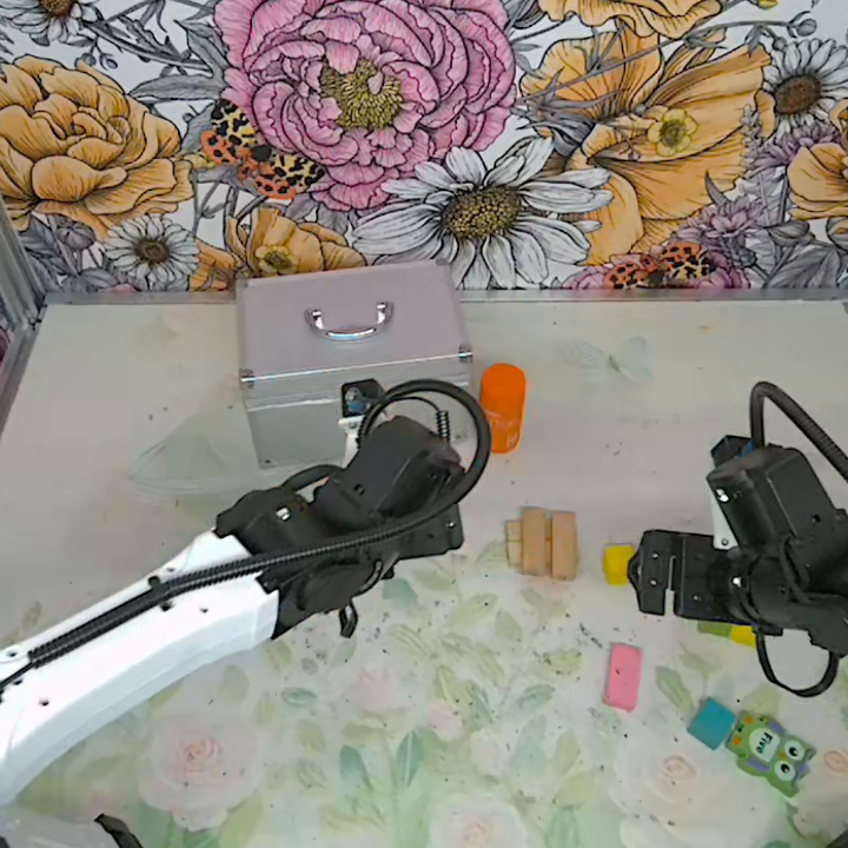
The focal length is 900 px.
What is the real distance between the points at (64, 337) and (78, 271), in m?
0.113
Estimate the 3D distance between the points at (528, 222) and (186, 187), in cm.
44.3
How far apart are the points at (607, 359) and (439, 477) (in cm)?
62.0
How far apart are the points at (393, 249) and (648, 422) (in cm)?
40.6
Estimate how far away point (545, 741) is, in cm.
86.2
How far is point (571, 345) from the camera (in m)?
1.200
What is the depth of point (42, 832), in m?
0.556
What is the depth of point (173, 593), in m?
0.497
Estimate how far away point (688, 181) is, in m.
1.126
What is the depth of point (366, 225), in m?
1.186
